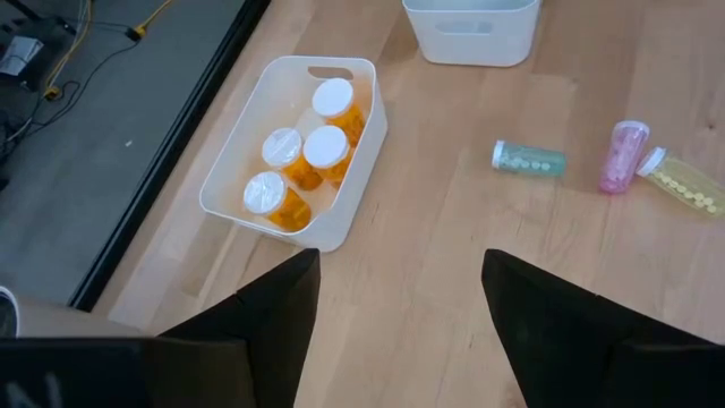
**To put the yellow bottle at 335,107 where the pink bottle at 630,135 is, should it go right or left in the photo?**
right

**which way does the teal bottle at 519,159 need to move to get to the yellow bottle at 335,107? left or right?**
left

